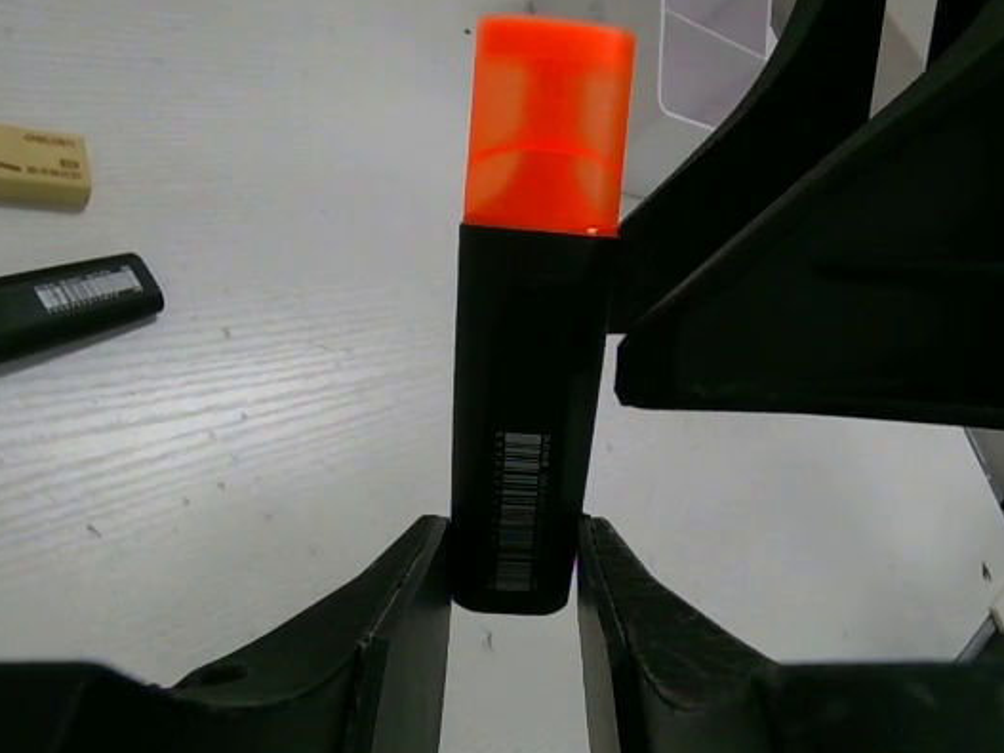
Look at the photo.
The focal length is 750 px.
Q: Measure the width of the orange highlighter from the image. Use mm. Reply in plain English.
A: 26 mm wide.
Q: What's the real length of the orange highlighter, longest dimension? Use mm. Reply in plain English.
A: That's around 104 mm.
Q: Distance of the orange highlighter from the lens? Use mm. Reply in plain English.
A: About 117 mm.
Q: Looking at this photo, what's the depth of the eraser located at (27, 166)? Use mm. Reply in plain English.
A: 251 mm.
